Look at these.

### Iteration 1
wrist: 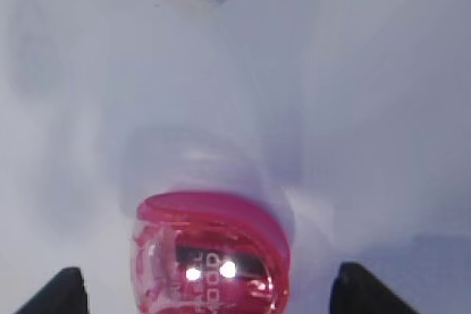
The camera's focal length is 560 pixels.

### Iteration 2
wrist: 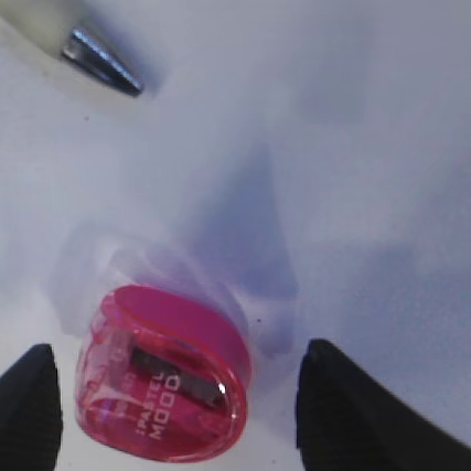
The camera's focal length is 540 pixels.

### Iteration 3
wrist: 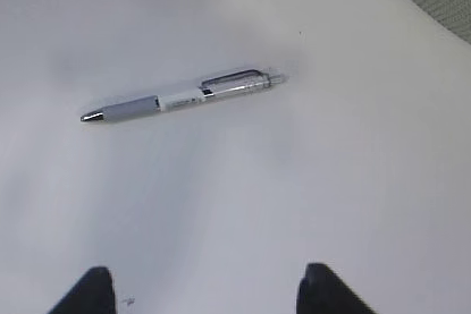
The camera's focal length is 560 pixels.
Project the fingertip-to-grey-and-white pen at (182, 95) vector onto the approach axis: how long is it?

28.1cm

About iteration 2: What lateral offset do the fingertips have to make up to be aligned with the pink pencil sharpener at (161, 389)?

0.3cm left

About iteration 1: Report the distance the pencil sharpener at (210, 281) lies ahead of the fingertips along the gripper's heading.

1.4cm

